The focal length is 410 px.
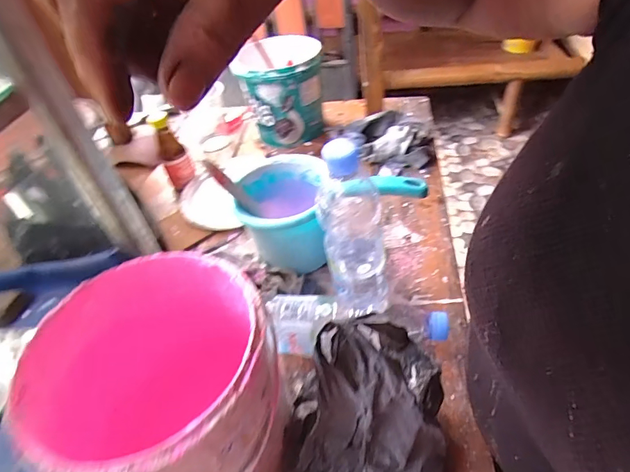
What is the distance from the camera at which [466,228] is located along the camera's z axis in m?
1.541

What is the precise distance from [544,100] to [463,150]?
0.561m

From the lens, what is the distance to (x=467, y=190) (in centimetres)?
167.2

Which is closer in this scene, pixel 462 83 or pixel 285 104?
pixel 285 104

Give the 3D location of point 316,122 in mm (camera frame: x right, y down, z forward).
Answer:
(4, -225, 810)

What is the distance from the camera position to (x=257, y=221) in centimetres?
48.8

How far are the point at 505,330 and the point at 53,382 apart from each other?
1.064ft

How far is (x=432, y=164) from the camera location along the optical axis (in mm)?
700

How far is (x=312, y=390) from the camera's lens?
0.403 metres

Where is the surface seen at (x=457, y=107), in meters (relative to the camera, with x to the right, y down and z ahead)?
(0.694, -0.627, 1.959)

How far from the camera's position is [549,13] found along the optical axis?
24.0 centimetres

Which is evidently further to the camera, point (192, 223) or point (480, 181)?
point (480, 181)

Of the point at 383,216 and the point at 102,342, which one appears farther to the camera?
the point at 383,216

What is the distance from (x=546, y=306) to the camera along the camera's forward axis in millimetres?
192

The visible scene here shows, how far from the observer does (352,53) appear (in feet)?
5.421

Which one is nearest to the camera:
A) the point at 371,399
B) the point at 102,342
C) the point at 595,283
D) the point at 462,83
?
the point at 595,283

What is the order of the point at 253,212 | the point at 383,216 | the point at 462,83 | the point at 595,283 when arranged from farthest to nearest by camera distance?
1. the point at 462,83
2. the point at 383,216
3. the point at 253,212
4. the point at 595,283

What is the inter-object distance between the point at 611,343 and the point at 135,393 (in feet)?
1.138

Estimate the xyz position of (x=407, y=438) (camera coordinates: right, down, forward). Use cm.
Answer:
(7.4, 16.2, 32.4)

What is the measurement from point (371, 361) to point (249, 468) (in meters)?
0.125

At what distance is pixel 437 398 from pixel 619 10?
294 mm

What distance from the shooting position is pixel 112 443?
0.328 metres

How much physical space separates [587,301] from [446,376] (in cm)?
29.9
